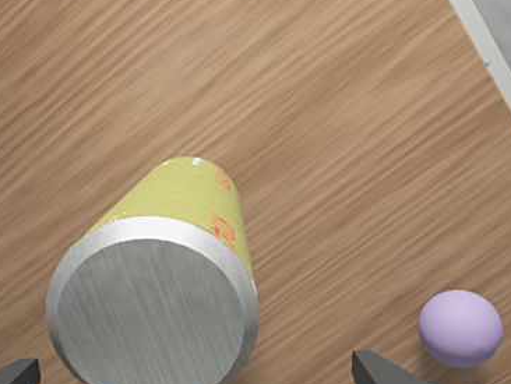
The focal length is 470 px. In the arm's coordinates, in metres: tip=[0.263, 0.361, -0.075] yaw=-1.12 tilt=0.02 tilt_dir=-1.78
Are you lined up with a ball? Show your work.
Ball: at (460, 328)
Spot straight below the gripper: (197, 356)
Error right in the image ≈ 0.121 m
Error up in the image ≈ -0.044 m (as if seen from straight overhead; perspective puts the point's pixel above the landing spot)
Image right, in the arm's axes = (cos(yaw), sin(yaw)) = (cos(-1.12), sin(-1.12)) = (0.436, -0.900)
Image up, in the arm's axes = (-sin(yaw), cos(yaw)) = (0.900, 0.436)
Move = error right · image right + error up · image up = 0.121 · (0.436, -0.900) + (-0.044) · (0.900, 0.436) = (0.013, -0.128) m
Target = tip + move = (0.263, 0.361) + (0.013, -0.128) = (0.276, 0.233) m
Length of the move = √(0.013² + (-0.128)²) = 0.129 m
Lined up (within 0.02 m)? 0.129 ≥ 0.02, so no
